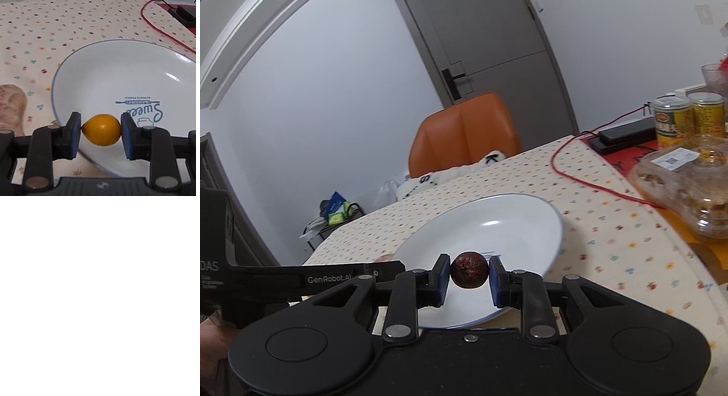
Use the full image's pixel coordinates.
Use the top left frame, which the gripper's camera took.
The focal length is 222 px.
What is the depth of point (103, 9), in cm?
48.0
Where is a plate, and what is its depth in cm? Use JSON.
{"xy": [188, 69], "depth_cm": 28.8}
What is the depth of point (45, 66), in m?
0.295
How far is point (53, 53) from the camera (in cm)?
32.1
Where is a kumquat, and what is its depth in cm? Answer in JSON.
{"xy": [102, 130], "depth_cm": 14.1}
